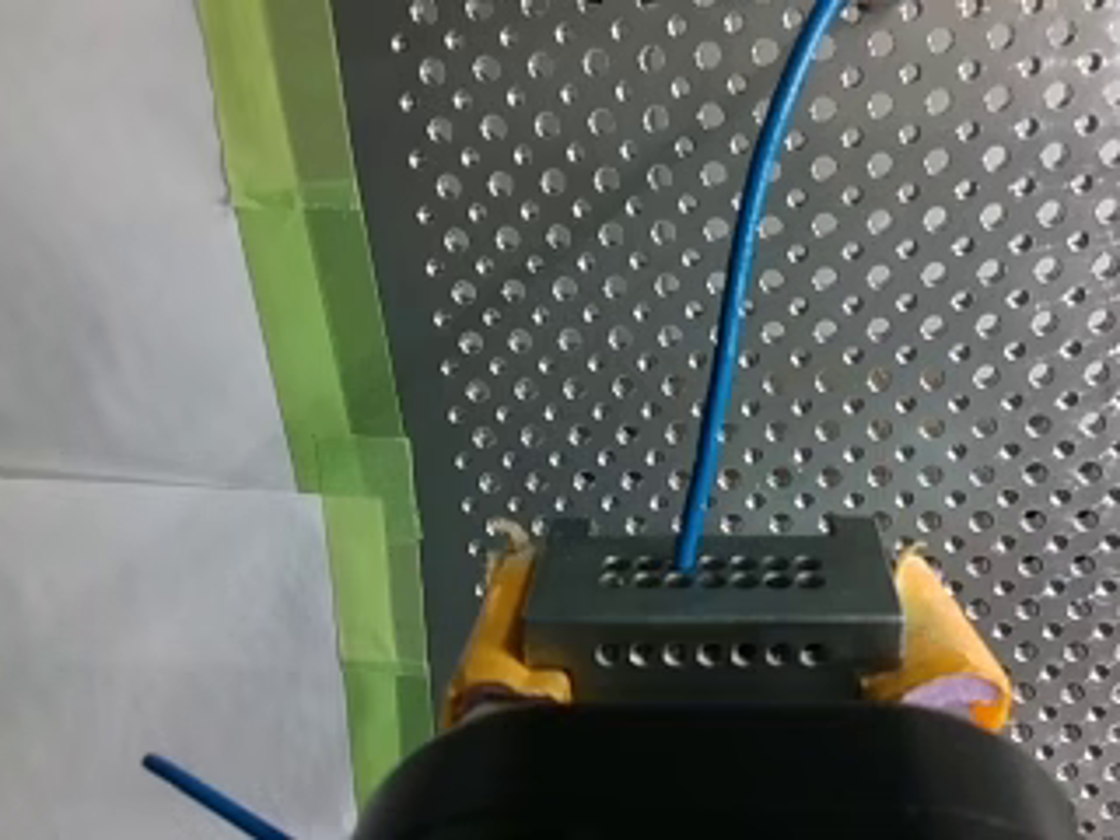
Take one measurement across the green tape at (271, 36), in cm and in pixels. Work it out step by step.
Real size ≈ 4.8 cm
Edges: (282, 400), (392, 380)
Size in pixels = √((392 − 282)² + (400 − 380)²) = 112 px
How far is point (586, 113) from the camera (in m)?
0.381
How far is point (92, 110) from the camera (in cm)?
39.9
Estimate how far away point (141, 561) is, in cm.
47.3
